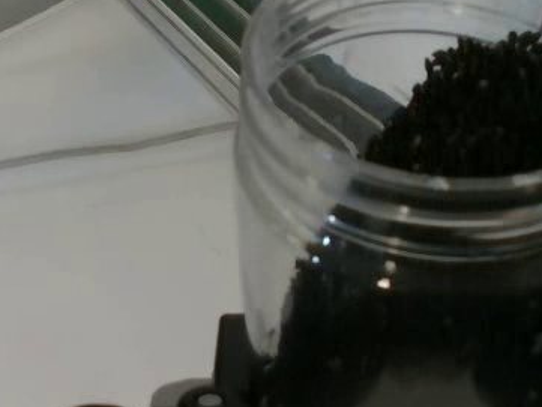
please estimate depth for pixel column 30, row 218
Around 30.3 inches.
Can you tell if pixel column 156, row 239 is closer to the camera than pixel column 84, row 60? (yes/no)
Yes.
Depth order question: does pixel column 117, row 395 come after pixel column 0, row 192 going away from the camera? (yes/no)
No.
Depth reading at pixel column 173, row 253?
Around 28.9 inches.
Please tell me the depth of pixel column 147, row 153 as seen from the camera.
Around 31.6 inches.
